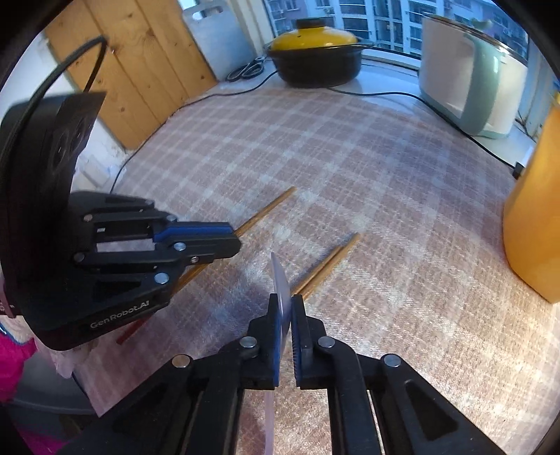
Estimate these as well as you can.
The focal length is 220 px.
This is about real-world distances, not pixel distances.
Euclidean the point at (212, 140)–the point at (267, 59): 385 mm
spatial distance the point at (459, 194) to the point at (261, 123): 243 mm
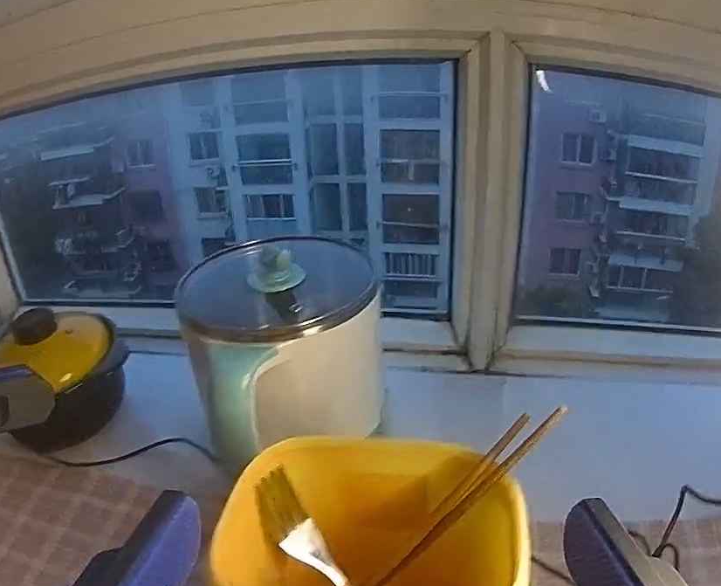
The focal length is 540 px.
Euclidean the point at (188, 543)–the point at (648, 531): 390 mm
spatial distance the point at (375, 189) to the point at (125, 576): 501 mm
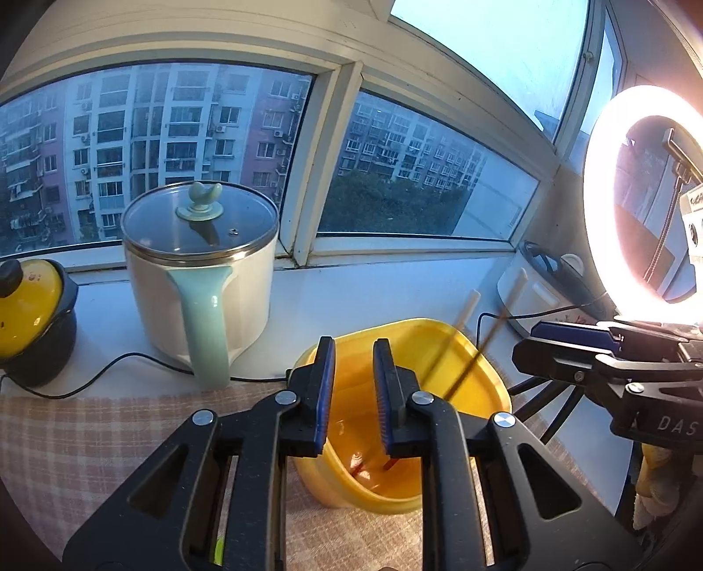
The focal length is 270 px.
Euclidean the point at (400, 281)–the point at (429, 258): 167 mm
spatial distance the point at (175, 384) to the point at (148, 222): 166 mm
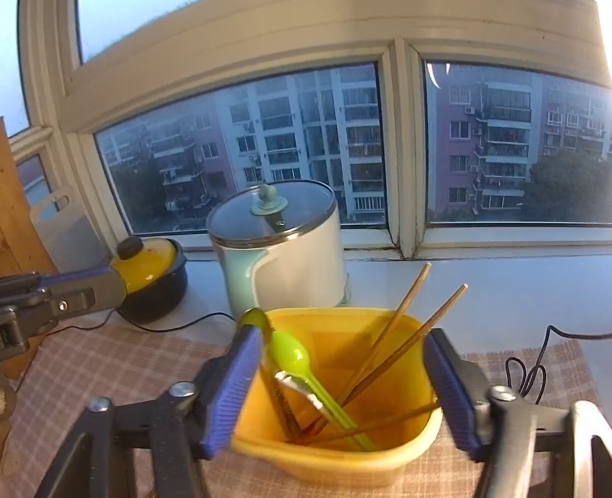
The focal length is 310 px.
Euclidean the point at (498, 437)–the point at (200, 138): 586 mm
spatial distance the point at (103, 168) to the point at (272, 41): 515 mm
